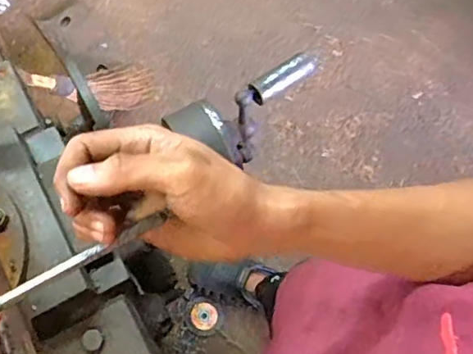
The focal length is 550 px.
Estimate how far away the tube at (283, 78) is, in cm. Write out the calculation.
Opposite edges: (252, 97), (317, 57)
True span: about 8.6 cm
Span in the image = sqrt((317 - 252)^2 + (97 - 57)^2) = 76 px
Depth = focal length * true span / span in the image = 550 * 8.6 / 76 = 62.2 cm
